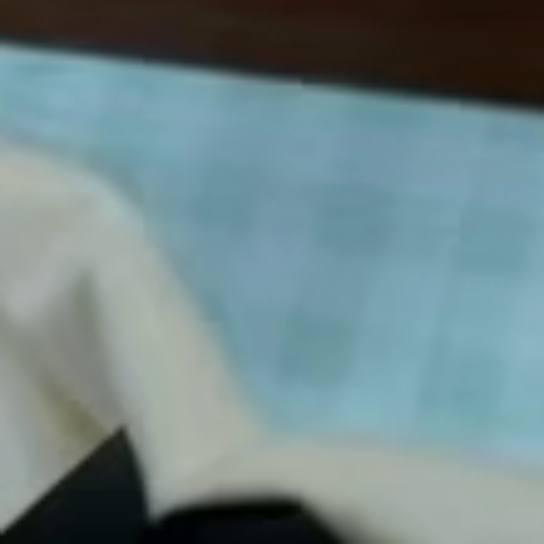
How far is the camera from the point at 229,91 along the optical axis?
2.161 ft

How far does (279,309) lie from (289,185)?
7.1 centimetres

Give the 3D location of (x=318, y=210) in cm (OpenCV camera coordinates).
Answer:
(2.5, -3.4, 62.8)

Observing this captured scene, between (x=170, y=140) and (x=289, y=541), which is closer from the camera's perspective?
(x=289, y=541)

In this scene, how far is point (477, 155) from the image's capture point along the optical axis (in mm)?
614

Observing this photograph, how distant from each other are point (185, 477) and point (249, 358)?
1.465 feet

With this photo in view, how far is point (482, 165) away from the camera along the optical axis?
2.009 feet

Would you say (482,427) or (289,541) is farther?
(482,427)

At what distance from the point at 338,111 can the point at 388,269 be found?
3.79 inches

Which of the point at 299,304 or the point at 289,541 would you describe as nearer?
the point at 289,541

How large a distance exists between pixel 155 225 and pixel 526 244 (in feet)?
0.665

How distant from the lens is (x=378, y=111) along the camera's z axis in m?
0.634

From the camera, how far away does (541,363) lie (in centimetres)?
58.1

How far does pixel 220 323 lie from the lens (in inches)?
24.54

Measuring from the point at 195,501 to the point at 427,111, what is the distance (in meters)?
0.491

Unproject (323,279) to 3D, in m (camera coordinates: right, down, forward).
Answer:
(0.028, 0.004, 0.617)

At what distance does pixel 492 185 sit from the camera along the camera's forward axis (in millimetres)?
608

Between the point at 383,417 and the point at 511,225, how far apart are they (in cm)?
12.0

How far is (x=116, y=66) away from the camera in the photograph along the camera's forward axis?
0.685 m

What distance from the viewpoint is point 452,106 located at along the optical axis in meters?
0.629

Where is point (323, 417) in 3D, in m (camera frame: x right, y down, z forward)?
(0.026, 0.076, 0.599)
